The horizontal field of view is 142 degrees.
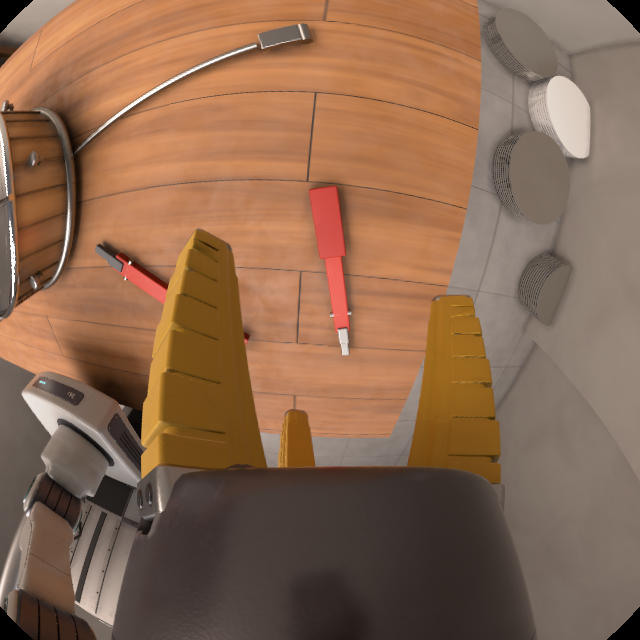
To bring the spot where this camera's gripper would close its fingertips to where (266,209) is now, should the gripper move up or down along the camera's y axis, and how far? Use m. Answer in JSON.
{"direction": "up", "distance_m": 0.148}

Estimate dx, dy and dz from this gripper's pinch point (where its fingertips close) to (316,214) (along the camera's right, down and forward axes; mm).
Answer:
(-4, -134, 158)

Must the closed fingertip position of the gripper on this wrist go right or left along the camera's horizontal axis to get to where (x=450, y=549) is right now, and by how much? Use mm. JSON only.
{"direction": "right", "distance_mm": 15}

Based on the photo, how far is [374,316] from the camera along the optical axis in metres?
0.383

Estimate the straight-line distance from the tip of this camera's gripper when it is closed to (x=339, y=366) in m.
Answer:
0.306

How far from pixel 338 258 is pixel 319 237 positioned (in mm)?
37

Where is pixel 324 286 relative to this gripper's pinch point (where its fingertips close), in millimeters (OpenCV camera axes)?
(6, -54, 223)

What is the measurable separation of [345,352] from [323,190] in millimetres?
237

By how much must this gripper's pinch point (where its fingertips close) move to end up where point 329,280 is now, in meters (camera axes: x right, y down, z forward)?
(0.012, -0.060, 0.204)

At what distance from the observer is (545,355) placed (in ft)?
4.018

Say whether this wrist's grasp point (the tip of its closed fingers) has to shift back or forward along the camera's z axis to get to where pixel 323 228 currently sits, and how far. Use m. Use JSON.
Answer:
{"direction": "forward", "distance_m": 0.167}

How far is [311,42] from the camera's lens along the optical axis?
0.607 feet

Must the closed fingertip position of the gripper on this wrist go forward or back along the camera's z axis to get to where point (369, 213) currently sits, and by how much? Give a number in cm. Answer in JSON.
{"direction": "forward", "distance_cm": 17.1}

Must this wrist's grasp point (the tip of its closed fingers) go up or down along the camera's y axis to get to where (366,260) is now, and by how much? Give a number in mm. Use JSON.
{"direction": "up", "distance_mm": 88}

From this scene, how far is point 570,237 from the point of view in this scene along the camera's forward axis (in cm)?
86.5

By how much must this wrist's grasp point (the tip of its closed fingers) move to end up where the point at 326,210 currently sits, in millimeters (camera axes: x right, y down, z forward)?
(8, -139, 155)

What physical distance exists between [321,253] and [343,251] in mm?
28

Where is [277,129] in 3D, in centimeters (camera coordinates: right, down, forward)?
(-5.1, -23.0, 25.1)

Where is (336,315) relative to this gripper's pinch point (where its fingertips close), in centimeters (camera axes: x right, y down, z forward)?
(2.3, -1.4, 23.1)

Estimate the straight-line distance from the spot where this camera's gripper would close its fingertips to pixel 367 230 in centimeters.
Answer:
22.9
